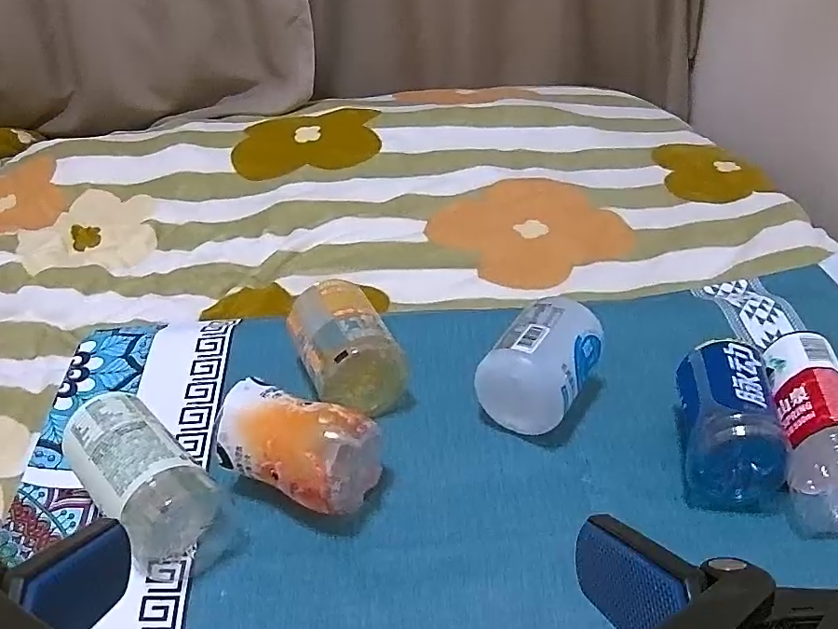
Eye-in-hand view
Viewed from the camera, which direction does the pale blue-white cup located at (540, 363) move if it trades places with the yellow-tinted cup located at (349, 345): right or left?
left

A vertical line sweeps across the photo from left to right. Which does it reach last, the yellow-tinted cup located at (349, 345) or the pale blue-white cup located at (540, 363)?
the pale blue-white cup

Suppose the wrist-camera picture is spun 180 degrees. Of the yellow-tinted cup located at (349, 345) or the orange cup located at (303, 443), which ends up closer to the image's top?
the orange cup

